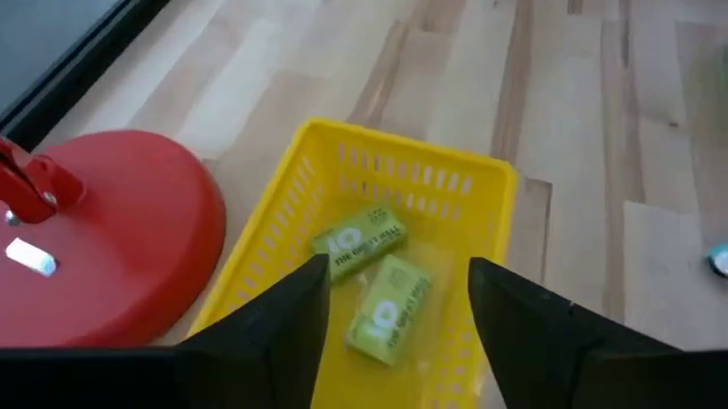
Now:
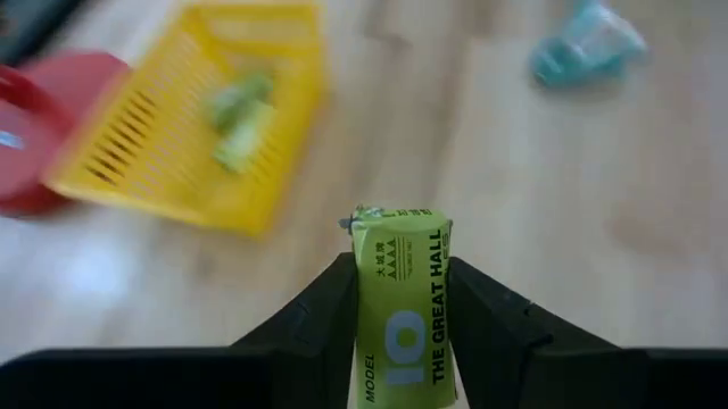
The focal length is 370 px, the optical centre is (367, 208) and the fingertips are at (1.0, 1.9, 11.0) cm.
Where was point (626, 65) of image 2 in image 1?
out of view
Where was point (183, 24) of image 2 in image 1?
[302, 146]
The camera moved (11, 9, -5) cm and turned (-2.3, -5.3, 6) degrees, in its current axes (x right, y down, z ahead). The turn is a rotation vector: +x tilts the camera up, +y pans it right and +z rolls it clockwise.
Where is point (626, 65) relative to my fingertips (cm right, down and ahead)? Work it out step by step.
In image 1: out of view, so can't triangulate
Estimated depth ≈ 22.8 cm
Right of the camera ≈ 16.2 cm
Down from the camera ≈ -9.0 cm
Offset = (right, down, depth) - fingertips = (16.2, -9.0, 22.8) - (1.0, 1.9, 11.0) = (15.2, -10.9, 11.8) cm
Between the fingers? no
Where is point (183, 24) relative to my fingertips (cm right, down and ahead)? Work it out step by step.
In image 1: (302, 146)
Lens distortion: small
Corrected for the turn = (302, 146) rotated by (2.3, 5.3, -6) degrees = (330, 137)
Parallax in x = 330 - 183 = 147 px
Pixels from centre = 330 - 367 = -37 px
Depth = (focal length × move right - pixels from centre × move ahead) / parallax = (370 × 11 - (-37) × (-5)) / 147 = (4070 - 185) / 147 = 3885 / 147 = 26.4 cm
Right of the camera ≈ -13.3 cm
Down from the camera ≈ -13.3 cm
Offset = (right, down, depth) - fingertips = (-13.3, -13.3, 26.4) - (1.0, 1.9, 11.0) = (-14.3, -15.2, 15.4) cm
Between the fingers? no
